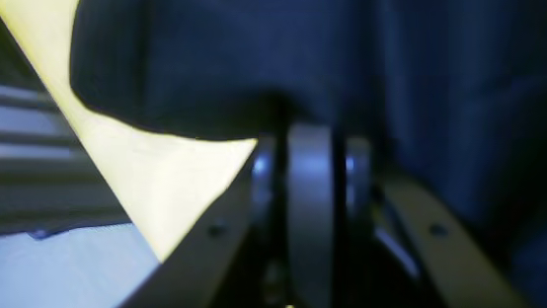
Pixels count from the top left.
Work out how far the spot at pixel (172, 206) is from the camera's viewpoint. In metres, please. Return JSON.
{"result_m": 0.254}

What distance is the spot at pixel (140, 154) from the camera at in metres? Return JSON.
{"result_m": 0.263}

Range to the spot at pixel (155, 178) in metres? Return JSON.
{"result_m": 0.260}

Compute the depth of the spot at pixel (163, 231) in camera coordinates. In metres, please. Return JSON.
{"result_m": 0.256}

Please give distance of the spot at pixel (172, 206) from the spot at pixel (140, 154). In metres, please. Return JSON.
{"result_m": 0.031}

